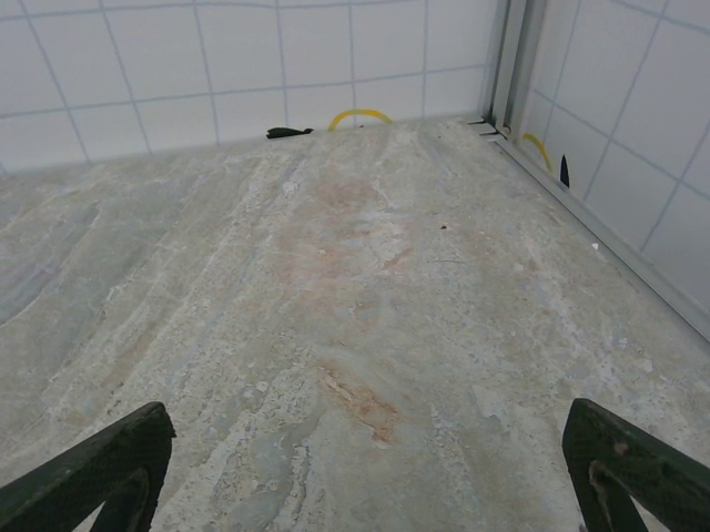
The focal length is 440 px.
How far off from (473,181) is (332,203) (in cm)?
11.9

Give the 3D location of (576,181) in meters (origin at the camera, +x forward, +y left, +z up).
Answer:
(0.419, -0.211, 0.083)

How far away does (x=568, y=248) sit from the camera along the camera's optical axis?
0.955 ft

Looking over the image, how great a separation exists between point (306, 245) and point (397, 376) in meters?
0.12

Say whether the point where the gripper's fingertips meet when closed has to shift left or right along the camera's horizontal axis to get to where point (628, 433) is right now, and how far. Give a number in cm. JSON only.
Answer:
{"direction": "right", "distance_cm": 4.4}

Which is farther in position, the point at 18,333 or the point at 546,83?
the point at 546,83

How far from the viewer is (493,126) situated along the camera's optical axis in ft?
1.63

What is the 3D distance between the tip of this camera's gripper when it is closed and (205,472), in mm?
125

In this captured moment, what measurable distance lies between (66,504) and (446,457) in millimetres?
156

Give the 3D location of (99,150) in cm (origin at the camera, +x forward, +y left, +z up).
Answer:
(43.8, 26.5, 11.9)

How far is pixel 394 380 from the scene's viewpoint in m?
0.22

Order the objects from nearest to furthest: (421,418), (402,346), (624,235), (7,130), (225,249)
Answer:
(421,418)
(402,346)
(225,249)
(624,235)
(7,130)

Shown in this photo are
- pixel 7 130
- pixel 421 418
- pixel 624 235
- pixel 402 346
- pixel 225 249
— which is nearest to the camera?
pixel 421 418

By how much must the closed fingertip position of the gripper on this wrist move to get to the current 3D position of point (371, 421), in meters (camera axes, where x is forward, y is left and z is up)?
(0.106, -0.004, -0.037)

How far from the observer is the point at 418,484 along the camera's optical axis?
18.0 centimetres

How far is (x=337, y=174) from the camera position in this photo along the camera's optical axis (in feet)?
1.21

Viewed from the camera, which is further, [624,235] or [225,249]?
[624,235]

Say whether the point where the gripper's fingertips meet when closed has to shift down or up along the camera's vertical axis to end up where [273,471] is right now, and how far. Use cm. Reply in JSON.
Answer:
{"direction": "down", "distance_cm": 5.3}

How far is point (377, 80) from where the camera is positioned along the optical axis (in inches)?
17.94

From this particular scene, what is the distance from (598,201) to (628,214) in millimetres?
36

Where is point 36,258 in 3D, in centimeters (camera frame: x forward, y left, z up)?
(29.8, 22.4, 0.5)

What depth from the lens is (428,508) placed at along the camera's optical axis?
0.17 m

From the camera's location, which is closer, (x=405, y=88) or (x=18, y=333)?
(x=18, y=333)

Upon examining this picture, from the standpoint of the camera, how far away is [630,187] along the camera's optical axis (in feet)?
1.16

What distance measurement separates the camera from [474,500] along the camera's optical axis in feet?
0.57

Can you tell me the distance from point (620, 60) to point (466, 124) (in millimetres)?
140

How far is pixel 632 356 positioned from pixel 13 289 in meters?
0.37
